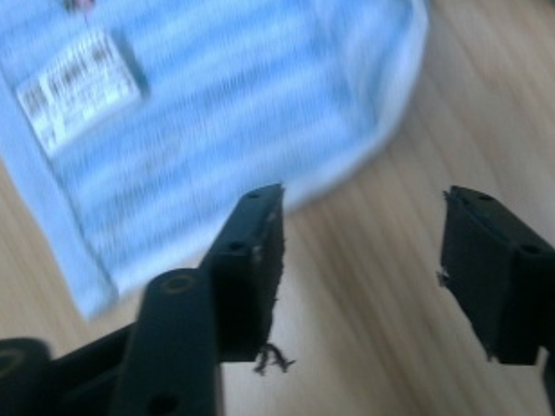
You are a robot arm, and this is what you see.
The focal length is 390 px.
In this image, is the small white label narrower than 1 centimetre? No.
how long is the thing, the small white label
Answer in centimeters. Approx. 4.1 centimetres.
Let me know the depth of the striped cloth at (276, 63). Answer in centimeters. Approx. 13.9 centimetres.
